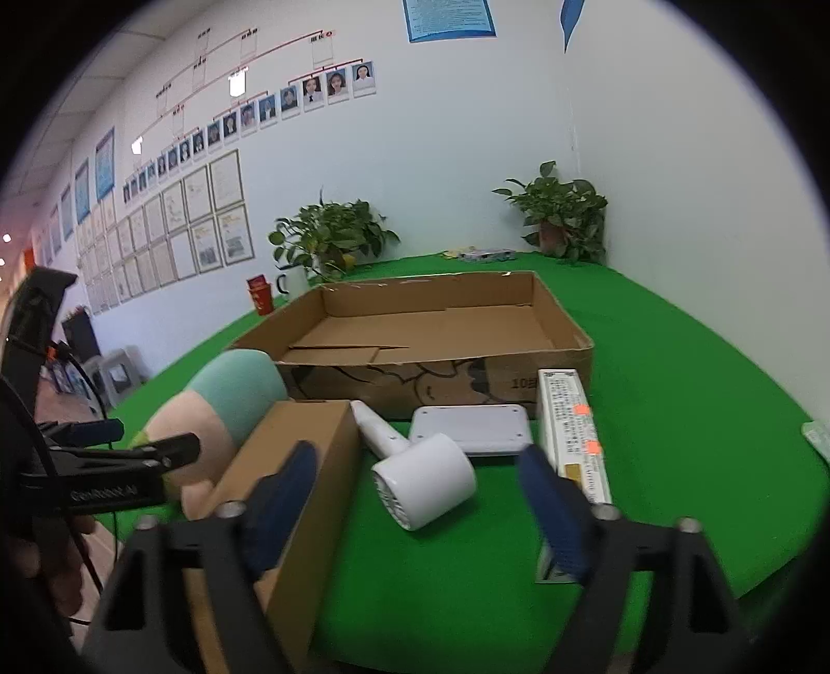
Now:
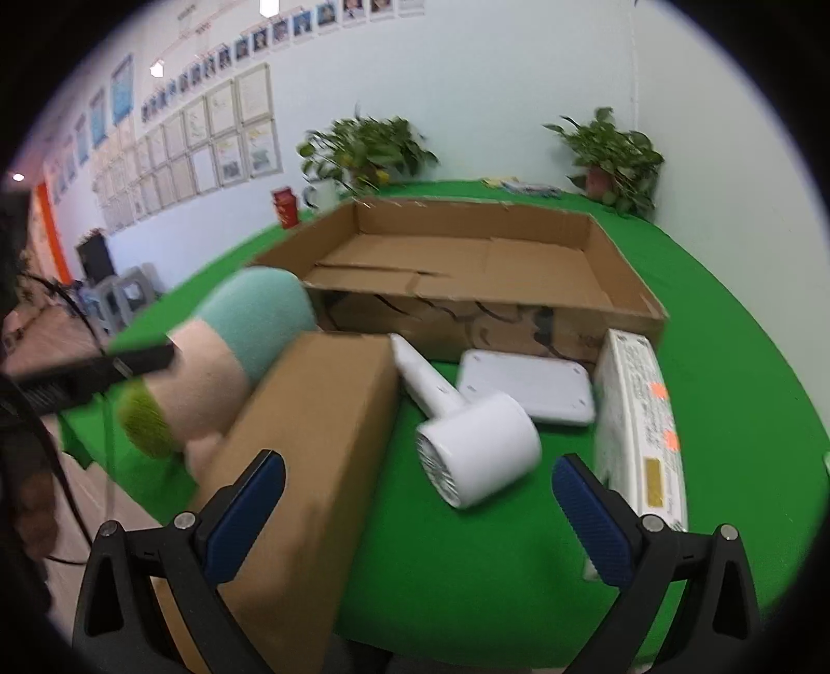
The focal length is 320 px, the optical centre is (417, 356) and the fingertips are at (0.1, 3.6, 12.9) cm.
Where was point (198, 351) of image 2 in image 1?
[189, 413]
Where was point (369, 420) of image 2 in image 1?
[332, 464]
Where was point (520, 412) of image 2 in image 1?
[455, 448]
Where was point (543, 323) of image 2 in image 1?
[480, 374]
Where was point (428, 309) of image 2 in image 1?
[380, 375]
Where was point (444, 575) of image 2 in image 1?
[405, 589]
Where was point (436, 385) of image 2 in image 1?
[388, 435]
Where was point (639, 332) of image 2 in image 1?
[569, 366]
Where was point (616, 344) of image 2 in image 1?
[543, 380]
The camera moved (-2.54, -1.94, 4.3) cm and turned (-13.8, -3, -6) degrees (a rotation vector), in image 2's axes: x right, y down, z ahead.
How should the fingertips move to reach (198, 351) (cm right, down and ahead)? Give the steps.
In image 1: (189, 413)
Lens distortion: too large to triangulate
Depth ~ 17.4 cm
Right of the camera ~ -14.4 cm
Down from the camera ~ -0.3 cm
From the fingertips = (right, down, depth) - fingertips = (-14.4, -0.3, 17.4) - (0.1, 3.6, 12.9) = (-14.5, -3.9, 4.5) cm
Would closing now pinch that exact spot? no
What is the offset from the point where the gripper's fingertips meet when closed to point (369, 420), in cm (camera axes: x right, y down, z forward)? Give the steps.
In image 1: (332, 464)
Lens distortion: too large to triangulate
Depth ~ 17.9 cm
Right of the camera = (x - centre x) * depth / focal length = (369 - 417) * 17.9 / 320 = -2.7 cm
Down from the camera = (y - centre y) * depth / focal length = (420 - 356) * 17.9 / 320 = 3.6 cm
From the fingertips = (right, down, depth) - fingertips = (-2.7, 3.6, 17.9) - (0.1, 3.6, 12.9) = (-2.8, 0.0, 5.0) cm
Would closing now pinch that exact spot? no
